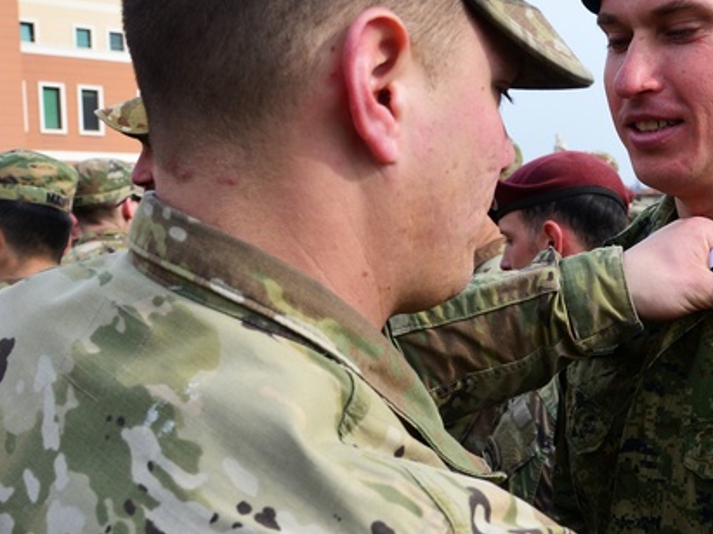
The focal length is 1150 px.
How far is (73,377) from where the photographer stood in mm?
1430

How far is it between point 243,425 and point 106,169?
25.1 ft

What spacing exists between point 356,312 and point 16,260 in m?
5.21

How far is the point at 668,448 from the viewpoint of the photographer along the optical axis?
8.06ft

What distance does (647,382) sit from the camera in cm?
252

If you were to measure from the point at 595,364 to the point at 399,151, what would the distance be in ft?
4.63

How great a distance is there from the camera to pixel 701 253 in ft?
7.92

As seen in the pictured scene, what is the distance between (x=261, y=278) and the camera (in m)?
1.49

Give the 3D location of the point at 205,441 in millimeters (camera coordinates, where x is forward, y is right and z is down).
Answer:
(1289, -163, 192)

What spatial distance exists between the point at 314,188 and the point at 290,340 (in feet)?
0.70

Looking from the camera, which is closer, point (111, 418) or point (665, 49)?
point (111, 418)

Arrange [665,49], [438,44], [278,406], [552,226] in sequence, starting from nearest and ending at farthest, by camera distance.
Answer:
[278,406], [438,44], [665,49], [552,226]

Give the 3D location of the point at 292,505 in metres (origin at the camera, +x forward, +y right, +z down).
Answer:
(1.24, -0.07, 0.26)

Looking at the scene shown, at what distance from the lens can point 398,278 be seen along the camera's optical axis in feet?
5.33

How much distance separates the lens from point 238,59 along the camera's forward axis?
60.0 inches

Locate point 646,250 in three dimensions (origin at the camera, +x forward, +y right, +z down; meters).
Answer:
(2.51, 0.64, -0.04)

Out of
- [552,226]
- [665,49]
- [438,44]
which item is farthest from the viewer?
[552,226]

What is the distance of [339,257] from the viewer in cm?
156

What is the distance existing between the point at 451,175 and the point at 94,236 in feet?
22.6

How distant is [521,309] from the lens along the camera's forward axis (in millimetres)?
2639

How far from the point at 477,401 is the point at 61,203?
14.1 feet

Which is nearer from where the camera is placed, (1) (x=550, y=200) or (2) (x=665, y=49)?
(2) (x=665, y=49)

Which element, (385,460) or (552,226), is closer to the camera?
(385,460)
